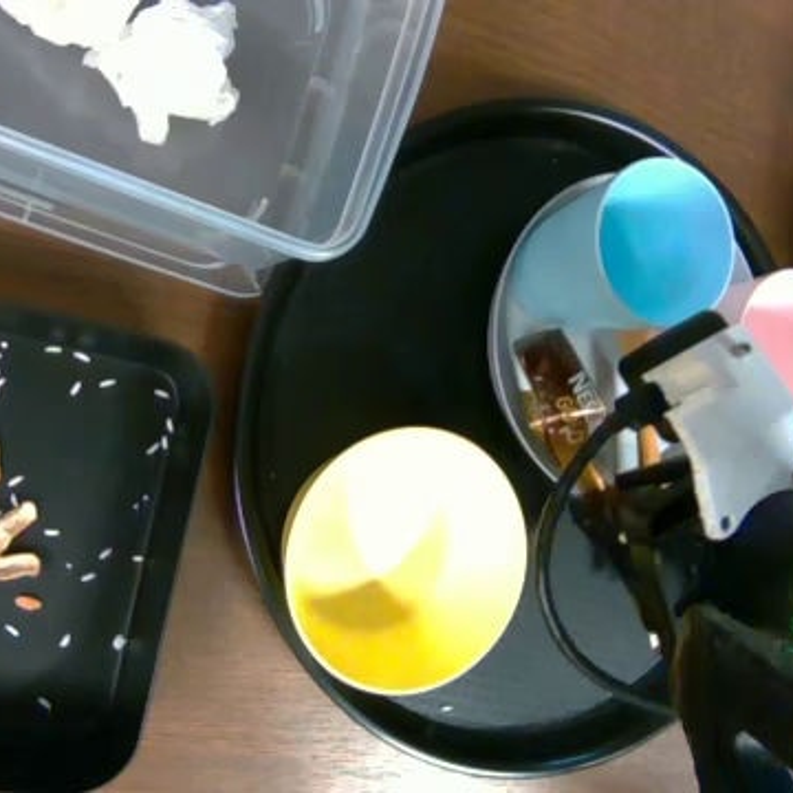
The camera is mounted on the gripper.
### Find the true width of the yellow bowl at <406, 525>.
11.4 centimeters

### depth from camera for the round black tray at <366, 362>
36.5 centimeters

